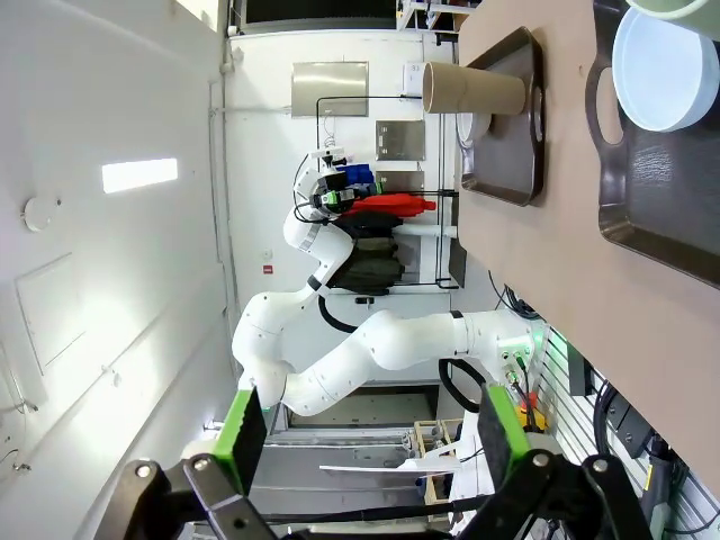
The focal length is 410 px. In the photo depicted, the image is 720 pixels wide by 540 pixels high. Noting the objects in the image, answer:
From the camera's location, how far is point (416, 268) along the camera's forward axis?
15.872 ft

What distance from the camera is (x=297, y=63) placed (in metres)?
4.068

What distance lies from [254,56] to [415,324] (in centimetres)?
432.6

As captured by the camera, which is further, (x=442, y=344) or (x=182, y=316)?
(x=182, y=316)

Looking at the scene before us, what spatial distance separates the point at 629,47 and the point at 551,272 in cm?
35.4

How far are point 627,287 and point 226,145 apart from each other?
4.715m

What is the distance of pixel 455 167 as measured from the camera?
174.07 inches

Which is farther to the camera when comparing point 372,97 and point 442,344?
point 372,97

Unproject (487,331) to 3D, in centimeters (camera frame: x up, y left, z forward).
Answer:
(-12.1, -28.2, 90.7)

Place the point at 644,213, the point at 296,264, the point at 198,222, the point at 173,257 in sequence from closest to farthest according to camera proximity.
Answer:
the point at 644,213
the point at 173,257
the point at 198,222
the point at 296,264

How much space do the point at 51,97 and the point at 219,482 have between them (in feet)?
7.952

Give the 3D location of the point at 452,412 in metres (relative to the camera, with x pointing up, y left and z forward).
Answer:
(-1.543, -1.009, 4.475)

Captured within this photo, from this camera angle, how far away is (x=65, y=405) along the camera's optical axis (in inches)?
68.40

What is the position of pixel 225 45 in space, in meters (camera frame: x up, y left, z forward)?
(2.715, 1.629, 4.025)

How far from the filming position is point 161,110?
2.910 m

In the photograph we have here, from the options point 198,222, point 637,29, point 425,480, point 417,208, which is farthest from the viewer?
point 417,208

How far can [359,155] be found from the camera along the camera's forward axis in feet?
14.469

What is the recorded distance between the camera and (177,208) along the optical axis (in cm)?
340.1

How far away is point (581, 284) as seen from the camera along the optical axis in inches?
18.27

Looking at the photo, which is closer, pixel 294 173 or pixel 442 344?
pixel 442 344

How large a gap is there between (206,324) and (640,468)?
165.86 inches

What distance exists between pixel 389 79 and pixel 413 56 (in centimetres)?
37.3

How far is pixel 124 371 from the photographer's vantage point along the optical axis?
2.434m
